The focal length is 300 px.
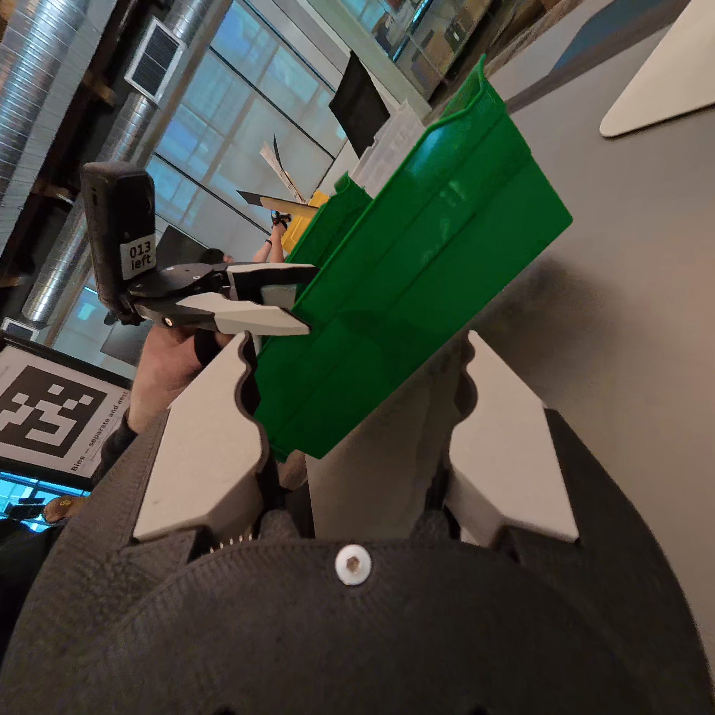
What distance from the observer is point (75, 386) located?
26.57 inches

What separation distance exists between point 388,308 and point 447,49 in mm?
5738

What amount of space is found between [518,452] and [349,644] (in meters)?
0.05

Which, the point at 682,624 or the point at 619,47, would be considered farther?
the point at 619,47

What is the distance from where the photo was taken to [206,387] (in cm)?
9.3

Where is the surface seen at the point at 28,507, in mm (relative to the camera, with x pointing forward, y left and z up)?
(3546, 3889, -1767)

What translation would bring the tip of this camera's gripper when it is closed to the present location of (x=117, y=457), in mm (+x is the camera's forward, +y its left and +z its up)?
(135, 231, -110)

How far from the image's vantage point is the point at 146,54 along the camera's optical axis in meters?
3.16

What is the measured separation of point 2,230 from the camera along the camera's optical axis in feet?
8.27

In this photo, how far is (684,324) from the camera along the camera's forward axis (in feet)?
0.48

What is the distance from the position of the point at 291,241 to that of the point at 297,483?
1.61 m

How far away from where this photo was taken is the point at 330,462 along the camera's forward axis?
363 millimetres

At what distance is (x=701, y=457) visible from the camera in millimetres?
122

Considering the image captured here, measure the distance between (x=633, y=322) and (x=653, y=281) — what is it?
27 millimetres

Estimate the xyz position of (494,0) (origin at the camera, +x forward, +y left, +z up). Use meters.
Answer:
(3.965, -1.814, 4.713)

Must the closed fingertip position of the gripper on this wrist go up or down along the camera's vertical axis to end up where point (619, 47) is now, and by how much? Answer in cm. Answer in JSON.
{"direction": "up", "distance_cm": 30.3}

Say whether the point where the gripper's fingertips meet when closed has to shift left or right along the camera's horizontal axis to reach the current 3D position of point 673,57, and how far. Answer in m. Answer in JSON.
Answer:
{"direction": "right", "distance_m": 0.247}

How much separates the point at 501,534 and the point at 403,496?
194 mm

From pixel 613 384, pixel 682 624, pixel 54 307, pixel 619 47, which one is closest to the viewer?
pixel 682 624

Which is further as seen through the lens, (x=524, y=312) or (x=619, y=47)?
(x=619, y=47)

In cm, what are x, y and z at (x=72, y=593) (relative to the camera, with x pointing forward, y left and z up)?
(4.9, 4.7, -3.8)

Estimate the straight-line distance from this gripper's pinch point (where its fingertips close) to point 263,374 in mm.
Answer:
114

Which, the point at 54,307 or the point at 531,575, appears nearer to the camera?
the point at 531,575

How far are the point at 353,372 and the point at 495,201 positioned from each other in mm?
146

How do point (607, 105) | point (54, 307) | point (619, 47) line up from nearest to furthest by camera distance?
point (607, 105)
point (619, 47)
point (54, 307)

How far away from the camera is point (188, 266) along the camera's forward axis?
0.910 ft

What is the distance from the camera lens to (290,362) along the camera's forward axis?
231 mm
